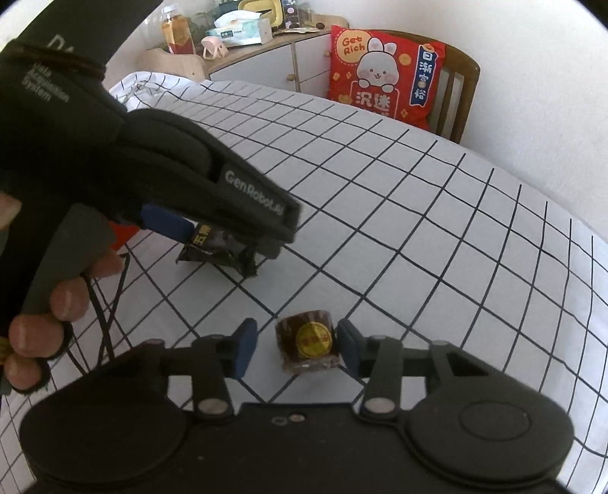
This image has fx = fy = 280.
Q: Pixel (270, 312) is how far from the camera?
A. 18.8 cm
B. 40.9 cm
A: A
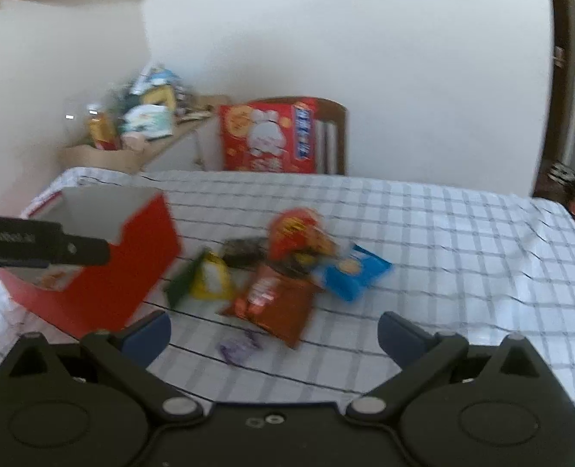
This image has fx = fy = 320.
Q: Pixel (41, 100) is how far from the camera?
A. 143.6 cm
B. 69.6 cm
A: B
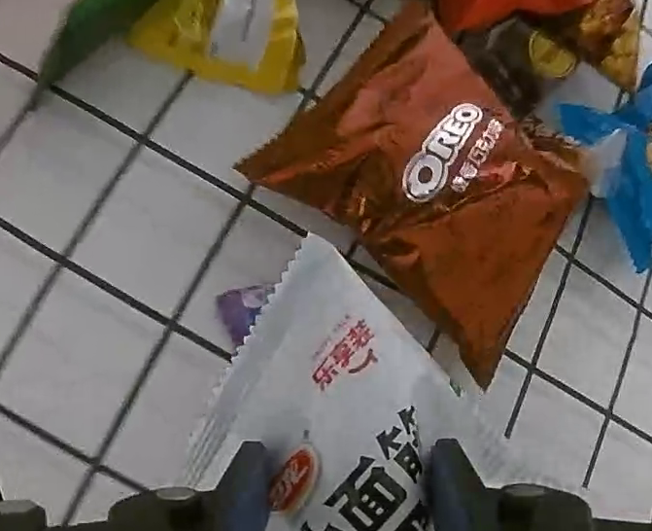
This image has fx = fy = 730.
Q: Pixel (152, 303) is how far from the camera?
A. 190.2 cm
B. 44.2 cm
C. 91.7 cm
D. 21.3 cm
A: D
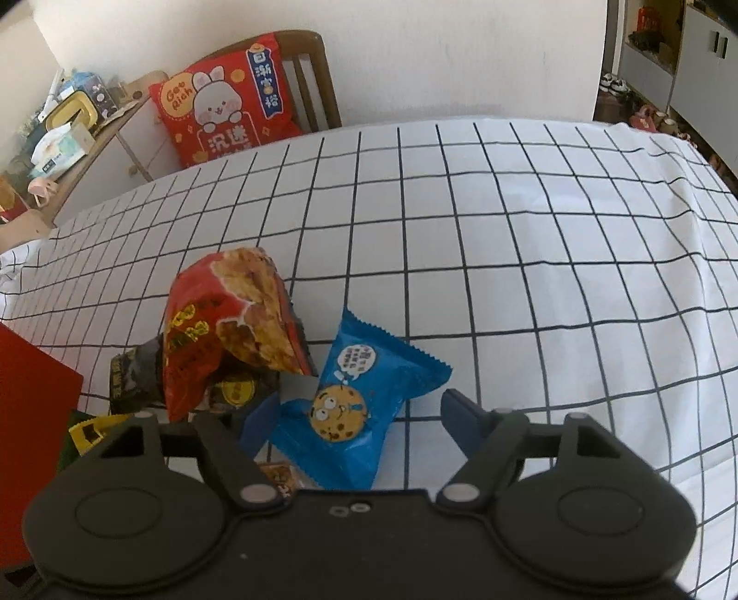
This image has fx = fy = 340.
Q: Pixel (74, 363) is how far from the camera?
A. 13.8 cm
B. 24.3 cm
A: B
